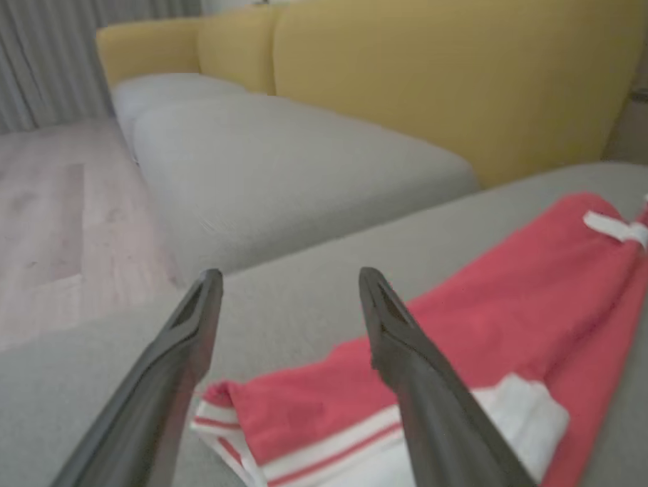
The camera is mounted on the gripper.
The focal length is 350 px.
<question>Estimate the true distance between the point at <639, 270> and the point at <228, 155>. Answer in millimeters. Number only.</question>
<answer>628</answer>
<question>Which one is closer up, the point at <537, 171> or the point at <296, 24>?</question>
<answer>point at <537, 171></answer>
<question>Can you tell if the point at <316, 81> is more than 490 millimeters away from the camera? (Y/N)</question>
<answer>Y.</answer>
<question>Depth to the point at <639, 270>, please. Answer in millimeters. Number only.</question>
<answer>302</answer>
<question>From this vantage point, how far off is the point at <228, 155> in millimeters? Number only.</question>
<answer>689</answer>
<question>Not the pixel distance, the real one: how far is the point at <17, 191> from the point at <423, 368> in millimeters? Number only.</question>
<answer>2096</answer>
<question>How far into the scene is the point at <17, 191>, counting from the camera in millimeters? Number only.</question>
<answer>1516</answer>
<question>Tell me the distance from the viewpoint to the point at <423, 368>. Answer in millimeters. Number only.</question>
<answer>73</answer>
